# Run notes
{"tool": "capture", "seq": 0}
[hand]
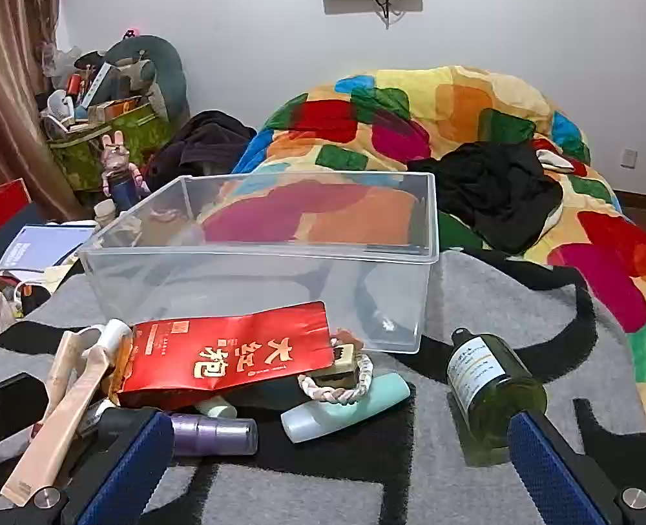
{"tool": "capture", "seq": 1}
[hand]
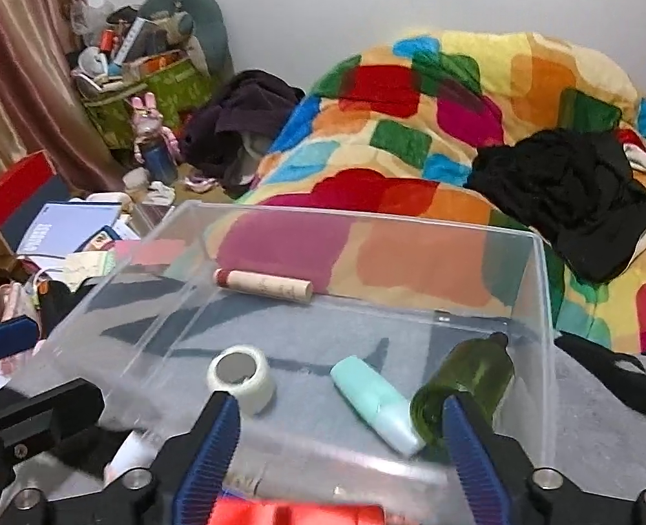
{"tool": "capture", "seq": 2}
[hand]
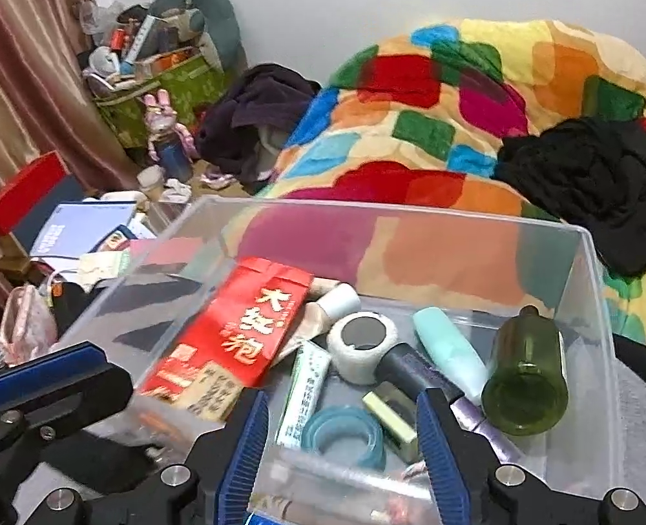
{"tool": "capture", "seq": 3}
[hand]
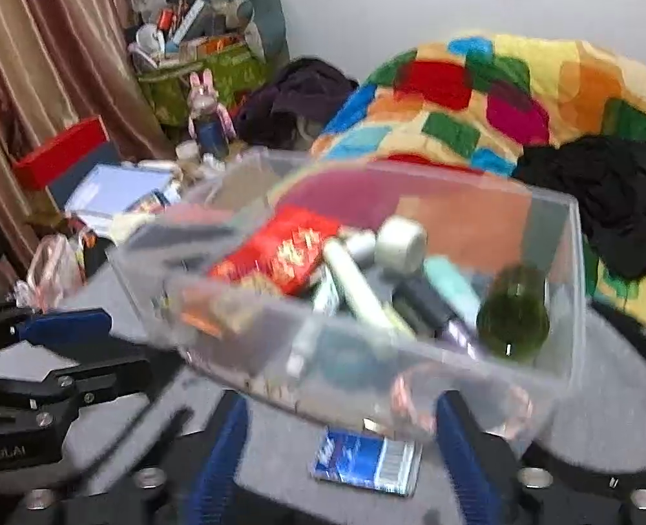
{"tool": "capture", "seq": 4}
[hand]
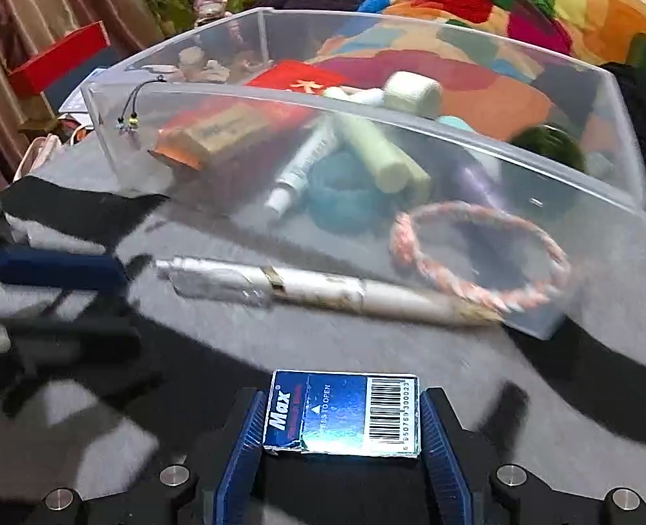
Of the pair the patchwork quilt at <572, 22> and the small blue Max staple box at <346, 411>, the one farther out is the patchwork quilt.
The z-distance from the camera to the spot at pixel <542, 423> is 0.115m.
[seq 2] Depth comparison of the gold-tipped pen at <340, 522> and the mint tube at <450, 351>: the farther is the mint tube.
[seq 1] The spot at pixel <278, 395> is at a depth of 0.237m.
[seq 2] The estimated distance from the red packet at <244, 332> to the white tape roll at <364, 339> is 0.071m.
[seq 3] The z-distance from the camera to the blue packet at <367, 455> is 0.175m.
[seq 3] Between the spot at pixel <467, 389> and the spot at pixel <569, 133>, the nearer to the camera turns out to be the spot at pixel <467, 389>.
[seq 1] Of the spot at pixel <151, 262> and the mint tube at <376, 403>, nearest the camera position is the mint tube at <376, 403>.
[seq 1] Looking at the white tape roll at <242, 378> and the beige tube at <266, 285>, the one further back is the beige tube.
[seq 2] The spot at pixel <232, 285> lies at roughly 0.259m from the camera.
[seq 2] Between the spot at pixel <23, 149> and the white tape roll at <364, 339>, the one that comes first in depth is the white tape roll at <364, 339>.
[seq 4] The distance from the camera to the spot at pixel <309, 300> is 0.155m.
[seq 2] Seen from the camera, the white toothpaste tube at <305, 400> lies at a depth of 0.199m.
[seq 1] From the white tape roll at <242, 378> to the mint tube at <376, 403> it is 0.083m.
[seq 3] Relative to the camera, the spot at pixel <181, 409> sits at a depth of 0.216m.
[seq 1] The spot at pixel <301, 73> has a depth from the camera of 1.693m.
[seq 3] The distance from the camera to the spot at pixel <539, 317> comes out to 0.183m.
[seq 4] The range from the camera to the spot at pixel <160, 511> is 0.061m.
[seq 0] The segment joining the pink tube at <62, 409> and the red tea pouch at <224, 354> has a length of 0.114m.
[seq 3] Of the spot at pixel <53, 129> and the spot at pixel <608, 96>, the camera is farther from the spot at pixel <53, 129>.
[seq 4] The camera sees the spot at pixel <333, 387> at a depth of 0.120m.
